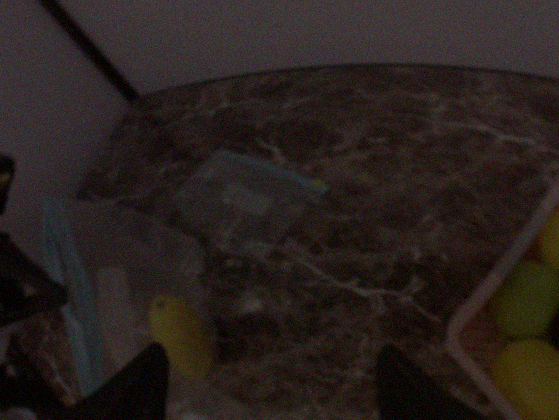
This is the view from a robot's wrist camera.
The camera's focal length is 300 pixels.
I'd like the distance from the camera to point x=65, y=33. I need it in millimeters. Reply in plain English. The range from the camera to point x=65, y=33 is 547 mm.
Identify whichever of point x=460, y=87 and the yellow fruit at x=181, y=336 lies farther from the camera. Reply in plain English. Of point x=460, y=87 and the yellow fruit at x=181, y=336, the camera is farther from point x=460, y=87.
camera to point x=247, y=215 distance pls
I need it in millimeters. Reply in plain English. The picture puts point x=247, y=215 at a depth of 397 mm.
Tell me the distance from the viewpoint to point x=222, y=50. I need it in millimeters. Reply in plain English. Point x=222, y=50 sits 556 mm from the camera.
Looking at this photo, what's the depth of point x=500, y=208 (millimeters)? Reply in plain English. Point x=500, y=208 sits 272 mm from the camera.
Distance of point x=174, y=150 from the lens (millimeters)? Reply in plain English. Seen from the camera, point x=174, y=150 lies at a depth of 533 mm.
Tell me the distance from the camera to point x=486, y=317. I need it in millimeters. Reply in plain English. From the look of it, point x=486, y=317 is 226 mm from the camera.
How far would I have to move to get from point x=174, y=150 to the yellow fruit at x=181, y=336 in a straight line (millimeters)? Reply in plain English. The yellow fruit at x=181, y=336 lies at a distance from point x=174, y=150 of about 375 mm.
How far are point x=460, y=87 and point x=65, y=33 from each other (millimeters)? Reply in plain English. Point x=65, y=33 lies at a distance from point x=460, y=87 of about 878 mm.
